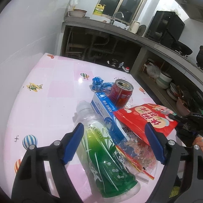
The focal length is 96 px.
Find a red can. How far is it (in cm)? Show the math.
Position in the image: (122, 92)
Opposite edges: (111, 88), (129, 98)
Size in the image = √((129 − 111)² + (98 − 88)²) = 21 px
Real size ≈ 6.2 cm
Depth = focal length × real size ÷ size in the image = 96 × 6.2 ÷ 21 = 28.3 cm
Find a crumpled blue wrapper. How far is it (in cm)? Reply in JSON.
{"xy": [100, 82], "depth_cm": 35.2}
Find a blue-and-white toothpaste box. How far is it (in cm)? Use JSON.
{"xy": [106, 112], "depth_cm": 23.8}
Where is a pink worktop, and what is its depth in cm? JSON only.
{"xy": [51, 96], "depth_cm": 25.4}
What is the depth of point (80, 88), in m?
0.335
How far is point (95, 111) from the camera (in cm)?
27.8
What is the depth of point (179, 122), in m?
0.228
